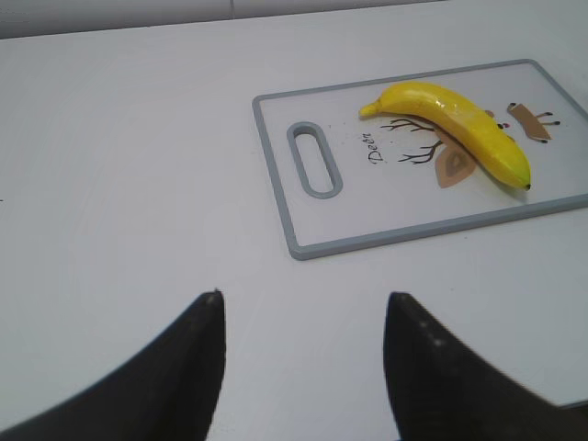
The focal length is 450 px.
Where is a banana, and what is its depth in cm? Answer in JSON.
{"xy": [434, 103], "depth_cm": 47.4}
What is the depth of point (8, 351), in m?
0.342
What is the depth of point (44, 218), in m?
0.421
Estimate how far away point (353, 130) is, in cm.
49.0
